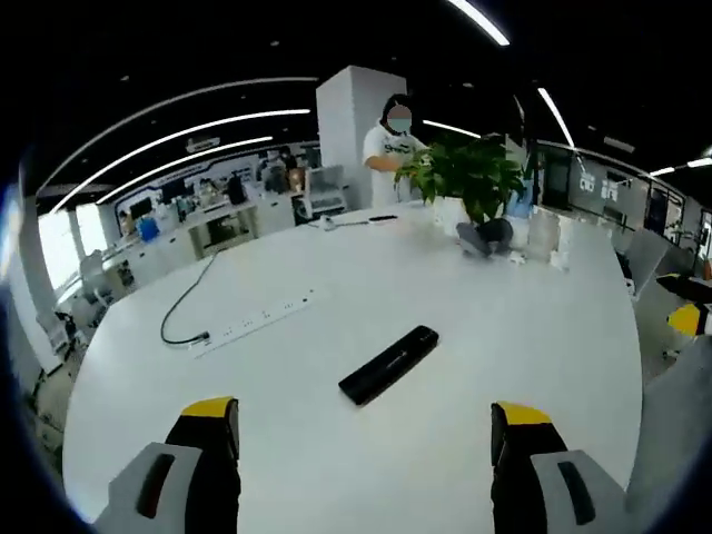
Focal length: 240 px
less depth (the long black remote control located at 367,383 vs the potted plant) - The long black remote control.
